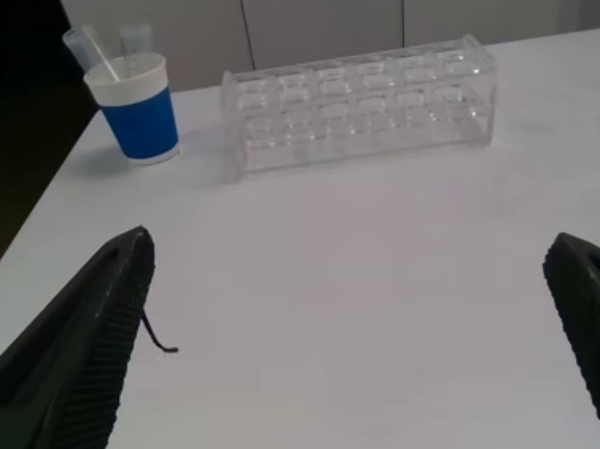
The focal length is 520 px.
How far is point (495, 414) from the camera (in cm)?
26.8
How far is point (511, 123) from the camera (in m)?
0.486
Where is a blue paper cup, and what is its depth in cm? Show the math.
Pixel: (136, 102)
Opposite edges: (122, 58), (141, 164)
Size in pixels = sqrt((141 - 122)**2 + (164 - 58)**2) = 108 px
Physical size ~ 10.1 cm
Distance = focal length * physical size / size in pixels = 520 * 10.1 / 108 = 48.6 cm
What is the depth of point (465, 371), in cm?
29.0
